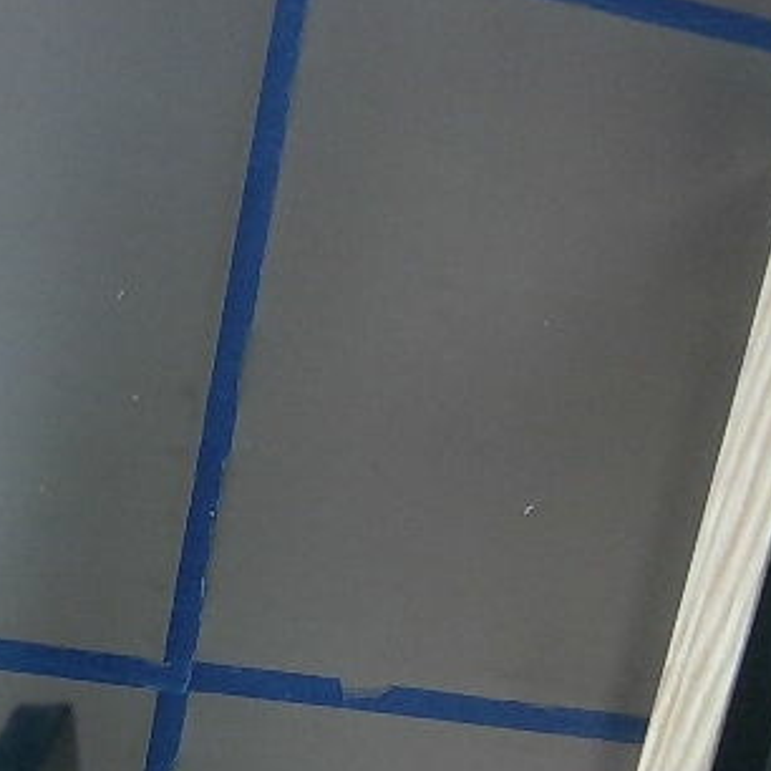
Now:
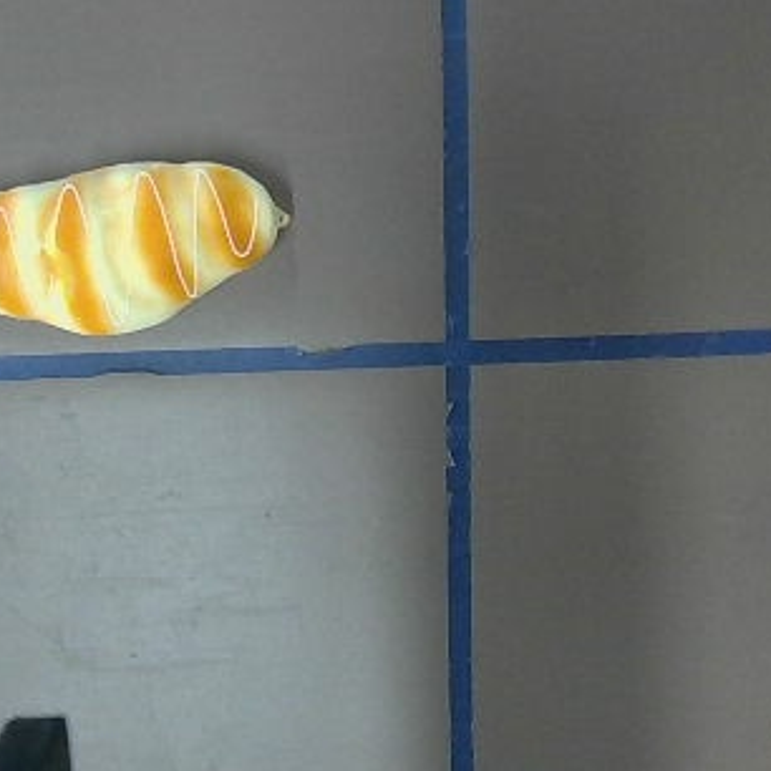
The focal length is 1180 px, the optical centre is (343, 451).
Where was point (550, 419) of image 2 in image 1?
out of view
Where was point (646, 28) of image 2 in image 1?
out of view
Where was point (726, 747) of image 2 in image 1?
out of view
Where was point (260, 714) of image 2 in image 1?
out of view
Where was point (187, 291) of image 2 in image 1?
out of view
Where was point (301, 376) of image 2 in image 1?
out of view
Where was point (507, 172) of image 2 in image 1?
out of view
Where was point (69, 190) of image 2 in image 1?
out of view
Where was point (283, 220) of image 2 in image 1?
out of view
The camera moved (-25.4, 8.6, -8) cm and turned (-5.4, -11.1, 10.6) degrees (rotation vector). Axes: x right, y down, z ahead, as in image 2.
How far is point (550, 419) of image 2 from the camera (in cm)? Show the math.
Match in image 1: out of view, so can't triangulate
Depth by eye ≈ 47.7 cm
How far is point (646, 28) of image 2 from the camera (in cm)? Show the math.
Match in image 1: out of view, so can't triangulate
Depth by eye ≈ 44.6 cm
